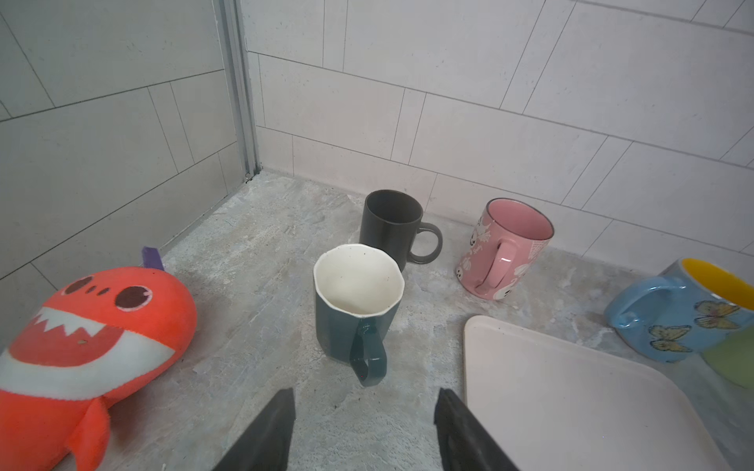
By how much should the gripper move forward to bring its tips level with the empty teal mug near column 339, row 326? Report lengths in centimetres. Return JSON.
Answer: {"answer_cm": 11.8}
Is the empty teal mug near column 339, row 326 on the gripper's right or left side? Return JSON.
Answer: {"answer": "left"}
